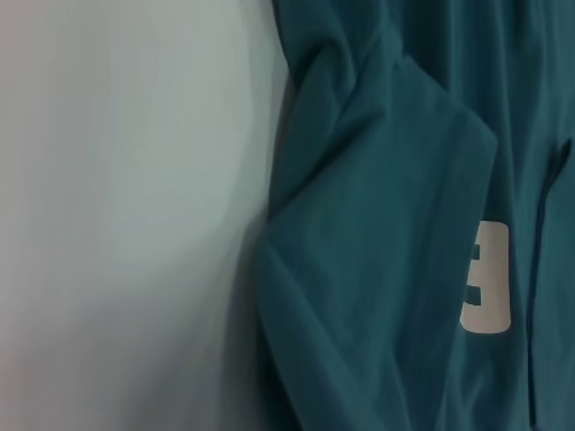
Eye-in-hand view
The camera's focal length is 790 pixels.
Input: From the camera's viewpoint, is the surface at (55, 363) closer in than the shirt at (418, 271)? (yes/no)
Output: yes
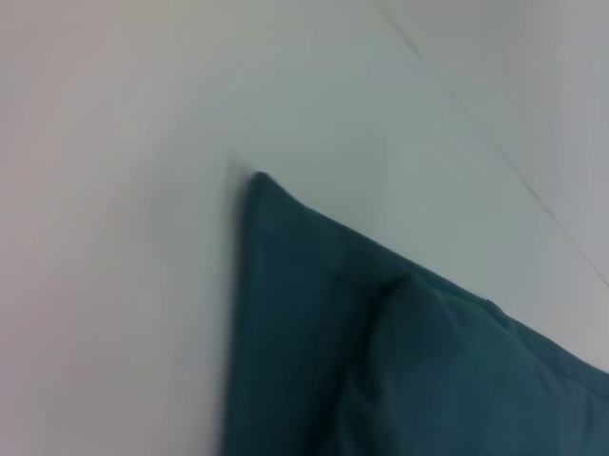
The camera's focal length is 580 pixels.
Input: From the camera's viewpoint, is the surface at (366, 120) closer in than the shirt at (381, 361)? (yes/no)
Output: no
